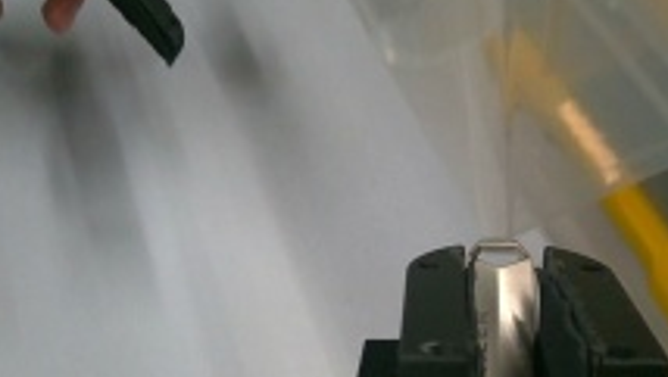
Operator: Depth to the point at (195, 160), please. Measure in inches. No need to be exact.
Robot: The depth is 14 inches.
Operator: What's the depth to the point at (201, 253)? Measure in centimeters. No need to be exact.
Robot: Maybe 31 centimeters.
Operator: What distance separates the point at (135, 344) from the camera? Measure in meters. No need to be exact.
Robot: 0.30 meters.
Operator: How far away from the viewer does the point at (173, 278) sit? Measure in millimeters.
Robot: Looks like 310 millimeters.
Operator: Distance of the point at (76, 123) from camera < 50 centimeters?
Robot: Yes
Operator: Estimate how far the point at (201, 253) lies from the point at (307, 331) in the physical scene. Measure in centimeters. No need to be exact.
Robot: roughly 6 centimeters
